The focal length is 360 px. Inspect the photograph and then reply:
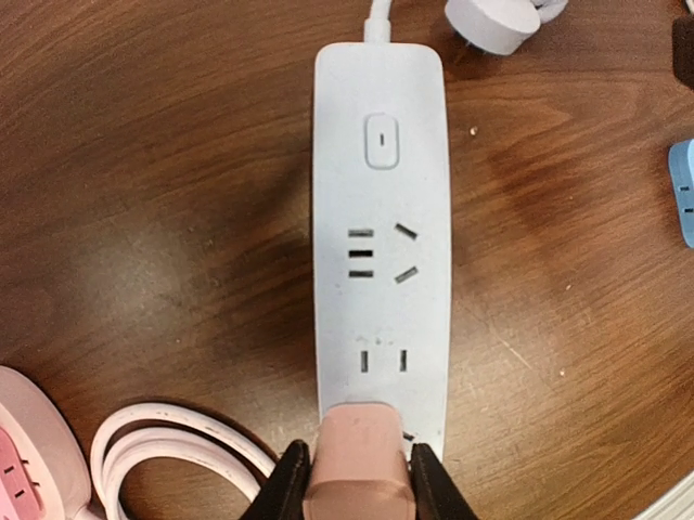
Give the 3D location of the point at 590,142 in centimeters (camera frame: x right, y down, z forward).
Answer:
(11.5, -6.3, 14.6)

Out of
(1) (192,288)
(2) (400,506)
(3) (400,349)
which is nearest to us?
(2) (400,506)

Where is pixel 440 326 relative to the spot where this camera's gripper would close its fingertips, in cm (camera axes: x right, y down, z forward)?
(2.6, -3.5, 2.2)

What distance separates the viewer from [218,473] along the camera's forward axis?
145 millimetres

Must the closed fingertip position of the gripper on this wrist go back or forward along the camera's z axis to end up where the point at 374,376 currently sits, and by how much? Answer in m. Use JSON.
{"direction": "forward", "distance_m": 0.023}

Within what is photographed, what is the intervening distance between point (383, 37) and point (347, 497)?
146 mm

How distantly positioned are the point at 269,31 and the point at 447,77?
3.17 inches

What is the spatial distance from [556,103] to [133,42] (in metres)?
0.20

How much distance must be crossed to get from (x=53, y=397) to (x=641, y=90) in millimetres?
362

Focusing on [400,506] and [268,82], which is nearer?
[400,506]

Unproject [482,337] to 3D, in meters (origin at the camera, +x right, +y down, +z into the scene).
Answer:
(0.054, 0.028, 0.148)

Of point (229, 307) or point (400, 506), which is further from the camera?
point (229, 307)

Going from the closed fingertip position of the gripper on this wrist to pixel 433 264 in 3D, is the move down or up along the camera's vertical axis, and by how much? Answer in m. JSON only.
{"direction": "up", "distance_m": 0.055}

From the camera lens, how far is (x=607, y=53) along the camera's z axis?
14.4 cm

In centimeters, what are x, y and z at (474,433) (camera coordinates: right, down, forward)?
(5.5, 7.5, 15.1)

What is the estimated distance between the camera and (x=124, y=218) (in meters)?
0.13

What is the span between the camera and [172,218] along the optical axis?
136 millimetres

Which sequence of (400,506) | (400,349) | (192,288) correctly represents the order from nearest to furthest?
(400,506) → (400,349) → (192,288)

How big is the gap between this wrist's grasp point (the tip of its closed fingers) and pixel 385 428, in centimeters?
1.2

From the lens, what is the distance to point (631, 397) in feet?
0.52

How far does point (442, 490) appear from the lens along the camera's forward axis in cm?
6.7

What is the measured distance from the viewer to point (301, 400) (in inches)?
5.69

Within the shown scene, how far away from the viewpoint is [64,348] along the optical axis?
0.444 feet

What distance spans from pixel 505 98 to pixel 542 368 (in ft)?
0.41

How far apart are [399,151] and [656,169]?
16.0 cm

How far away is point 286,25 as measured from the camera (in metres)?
0.13

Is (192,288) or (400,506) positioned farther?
(192,288)
